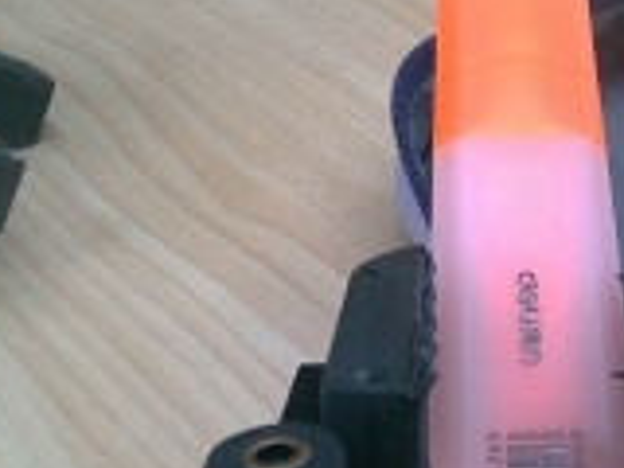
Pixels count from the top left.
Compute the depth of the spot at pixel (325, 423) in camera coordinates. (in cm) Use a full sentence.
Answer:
The image puts the spot at pixel (325, 423) at a depth of 7.3 cm.
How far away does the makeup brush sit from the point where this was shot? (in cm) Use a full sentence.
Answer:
This image doesn't seem to have a makeup brush in it.
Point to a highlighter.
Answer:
(528, 251)
